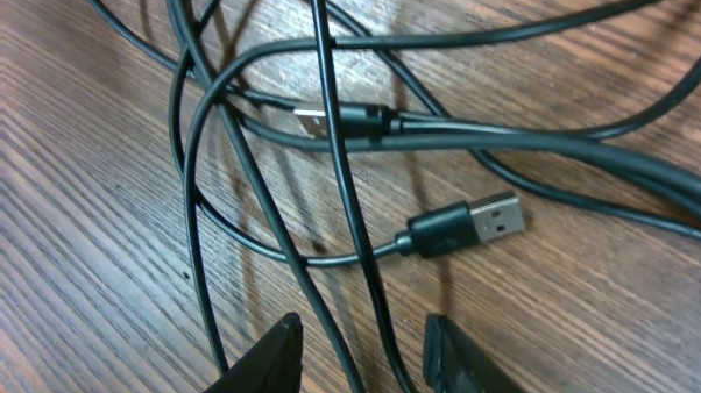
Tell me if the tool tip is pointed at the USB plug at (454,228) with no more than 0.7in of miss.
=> No.
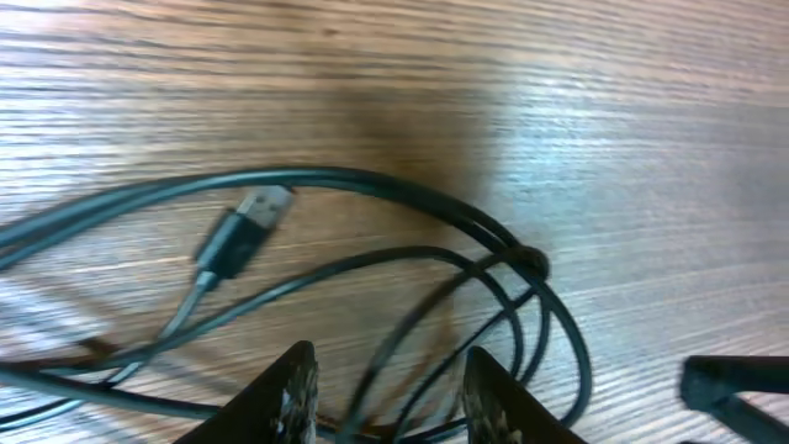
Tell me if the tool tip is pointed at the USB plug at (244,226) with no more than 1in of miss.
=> No.
